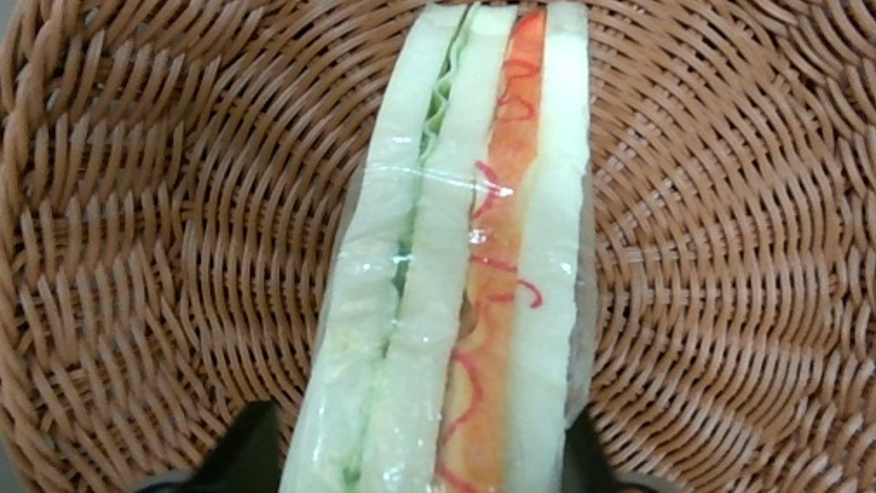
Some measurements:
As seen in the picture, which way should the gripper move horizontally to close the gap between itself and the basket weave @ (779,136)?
right

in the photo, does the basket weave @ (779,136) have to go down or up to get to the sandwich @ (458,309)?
down

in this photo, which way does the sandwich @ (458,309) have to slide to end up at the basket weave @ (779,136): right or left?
right

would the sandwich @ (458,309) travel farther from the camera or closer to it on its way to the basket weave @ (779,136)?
farther

